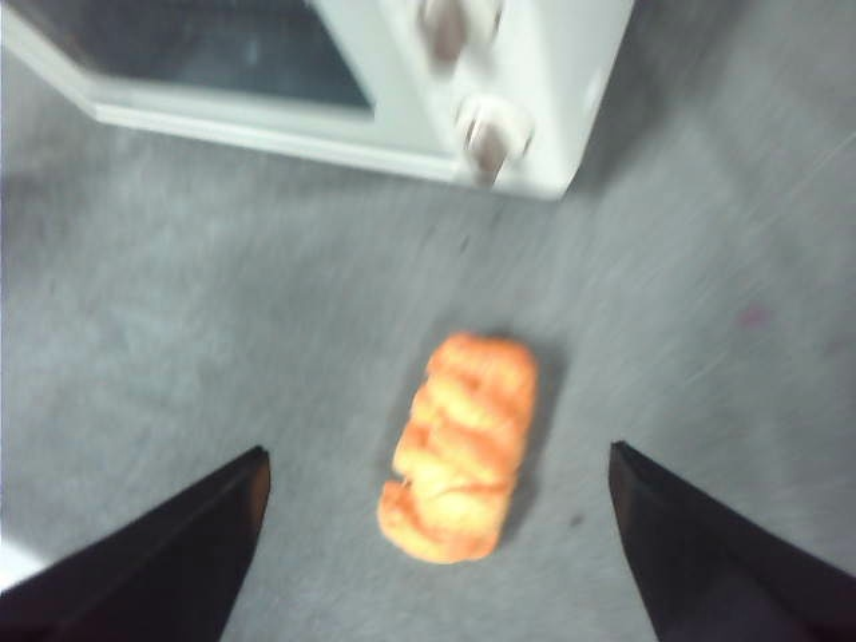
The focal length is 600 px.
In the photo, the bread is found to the right of the gripper.
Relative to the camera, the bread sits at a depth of 0.280 m.
